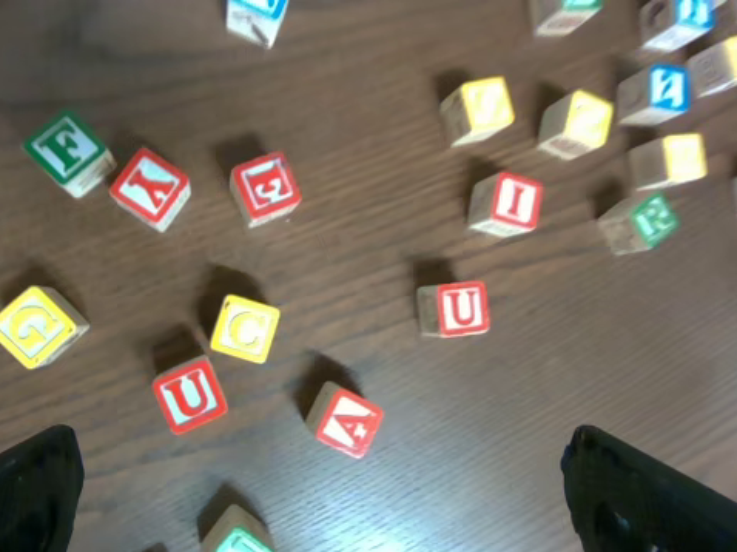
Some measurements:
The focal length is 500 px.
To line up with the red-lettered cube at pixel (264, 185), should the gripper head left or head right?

Left

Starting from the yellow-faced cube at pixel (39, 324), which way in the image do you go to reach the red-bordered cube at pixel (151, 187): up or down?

Up

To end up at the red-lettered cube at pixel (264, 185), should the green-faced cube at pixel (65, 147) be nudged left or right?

Right

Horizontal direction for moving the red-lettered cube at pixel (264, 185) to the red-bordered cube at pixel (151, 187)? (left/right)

Left

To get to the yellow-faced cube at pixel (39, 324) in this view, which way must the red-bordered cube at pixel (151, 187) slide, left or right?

Left

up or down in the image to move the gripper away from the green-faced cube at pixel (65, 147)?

Down

